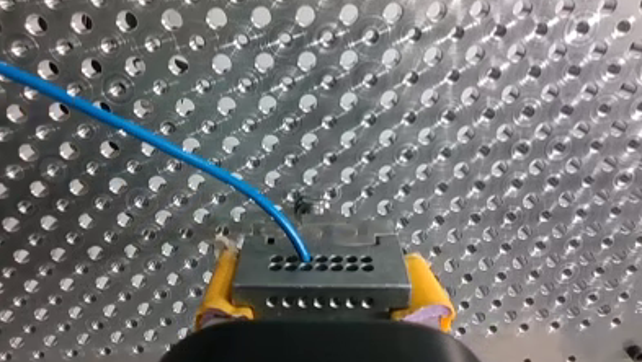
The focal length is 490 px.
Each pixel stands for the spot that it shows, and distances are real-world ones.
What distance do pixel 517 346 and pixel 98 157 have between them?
0.273 m

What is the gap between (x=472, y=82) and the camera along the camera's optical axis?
246 millimetres

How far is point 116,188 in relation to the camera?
0.257 m

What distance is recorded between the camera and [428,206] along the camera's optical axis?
27.1 cm

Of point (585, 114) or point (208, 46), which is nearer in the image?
point (208, 46)

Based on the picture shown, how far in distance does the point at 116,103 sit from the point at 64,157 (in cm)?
4.1

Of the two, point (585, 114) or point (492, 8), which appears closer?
point (492, 8)

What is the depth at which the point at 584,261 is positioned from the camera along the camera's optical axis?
0.292 m

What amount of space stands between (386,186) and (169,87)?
0.122 metres

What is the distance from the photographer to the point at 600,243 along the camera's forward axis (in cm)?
28.7

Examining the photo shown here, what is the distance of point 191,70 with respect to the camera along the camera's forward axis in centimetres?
23.5

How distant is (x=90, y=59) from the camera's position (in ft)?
0.756

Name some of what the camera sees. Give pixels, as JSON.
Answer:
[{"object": "blue cable", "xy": [131, 132]}, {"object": "grey connector", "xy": [321, 268]}]

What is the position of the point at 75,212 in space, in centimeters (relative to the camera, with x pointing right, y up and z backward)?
(-13.0, -1.7, -26.1)

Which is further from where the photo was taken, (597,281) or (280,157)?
(597,281)

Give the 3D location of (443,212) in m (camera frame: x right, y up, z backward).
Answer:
(0.068, -0.018, -0.273)

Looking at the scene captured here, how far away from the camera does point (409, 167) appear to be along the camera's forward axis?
261 millimetres

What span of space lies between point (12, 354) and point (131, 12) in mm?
222
